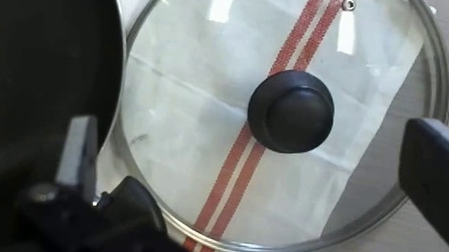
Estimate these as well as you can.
(1) In pixel coordinates with the origin at the top-left and y increasing downward, which has the larger y value: the dark knob or the whole lid?
Solution: the dark knob
(2) In OpenGL-style texture coordinates with v = 0 at the bottom of the image, which has the greater v, the whole lid or the dark knob?
Solution: the whole lid
